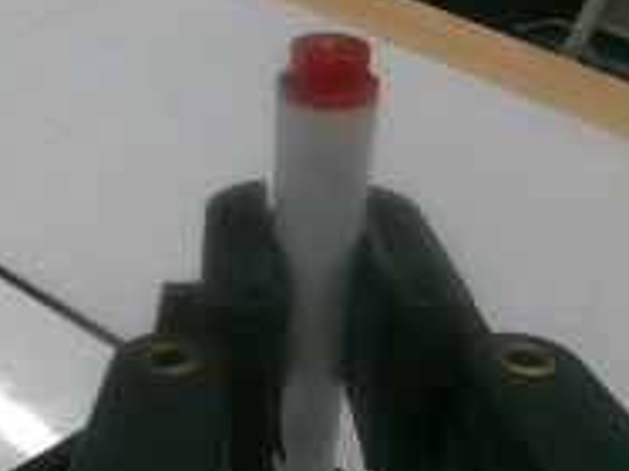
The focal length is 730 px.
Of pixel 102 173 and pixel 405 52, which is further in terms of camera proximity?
pixel 405 52

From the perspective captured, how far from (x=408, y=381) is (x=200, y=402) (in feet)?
0.079

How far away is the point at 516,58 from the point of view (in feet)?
1.306

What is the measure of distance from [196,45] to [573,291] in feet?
0.589

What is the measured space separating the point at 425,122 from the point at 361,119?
8.85 inches

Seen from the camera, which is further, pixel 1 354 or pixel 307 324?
pixel 1 354

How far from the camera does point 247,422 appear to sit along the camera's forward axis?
0.258 feet

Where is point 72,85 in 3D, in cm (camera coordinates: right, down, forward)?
(-9.3, -5.8, 27.2)

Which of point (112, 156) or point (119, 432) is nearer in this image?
point (119, 432)

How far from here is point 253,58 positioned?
1.024ft

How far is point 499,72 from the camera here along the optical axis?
1.257ft

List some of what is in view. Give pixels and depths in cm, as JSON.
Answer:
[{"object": "white marker", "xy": [314, 240], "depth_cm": 8.7}]

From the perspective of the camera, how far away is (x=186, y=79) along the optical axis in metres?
0.290

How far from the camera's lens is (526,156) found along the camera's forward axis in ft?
0.977

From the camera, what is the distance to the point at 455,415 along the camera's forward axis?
0.075 m

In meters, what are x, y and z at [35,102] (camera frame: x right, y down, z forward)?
(-0.103, -0.049, 0.260)

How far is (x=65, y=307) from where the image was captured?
19.1cm
